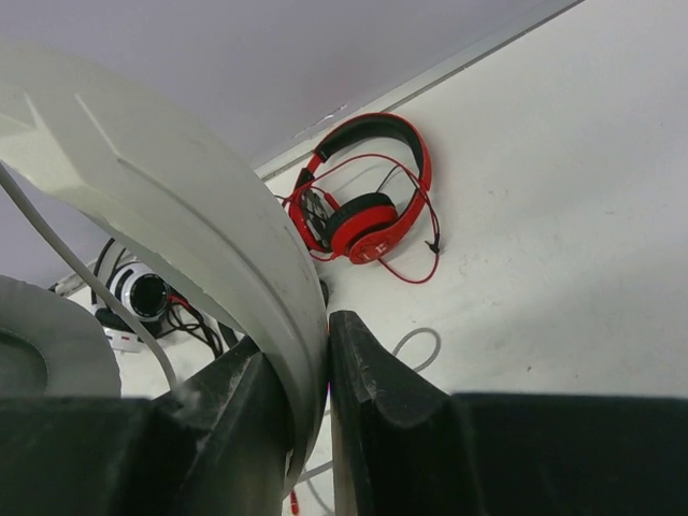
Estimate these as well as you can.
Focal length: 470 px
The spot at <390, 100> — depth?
63.4 cm
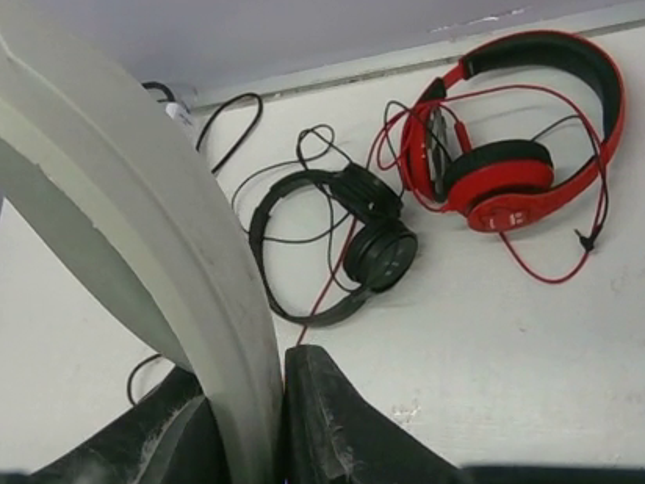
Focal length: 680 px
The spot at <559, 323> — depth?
57.7 cm
